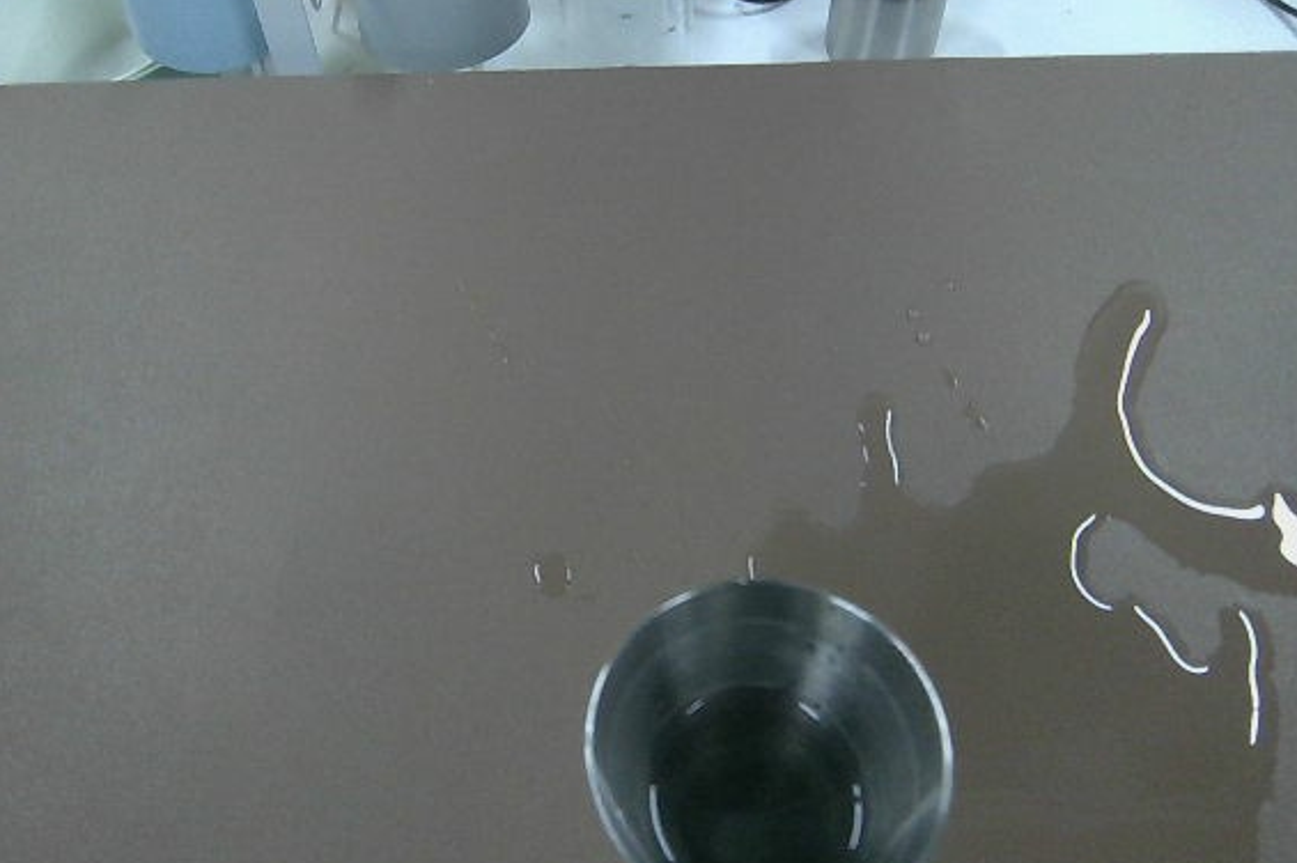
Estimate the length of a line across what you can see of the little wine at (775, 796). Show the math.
Physical size ≈ 3.2 cm
Endpoints: (653, 814), (862, 784)
Size in pixels = √((862 - 653)² + (814 - 784)²) = 211 px
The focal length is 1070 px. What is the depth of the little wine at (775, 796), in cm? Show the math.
Depth = focal length · physical size / size in pixels = 1070 · 3.2 / 211 = 16.2 cm
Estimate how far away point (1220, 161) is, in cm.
35.8
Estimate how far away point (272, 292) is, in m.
0.351
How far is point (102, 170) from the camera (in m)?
0.391
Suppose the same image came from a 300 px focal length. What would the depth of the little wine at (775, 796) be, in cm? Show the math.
Depth = focal length · physical size / size in pixels = 300 · 3.2 / 211 = 4.5 cm
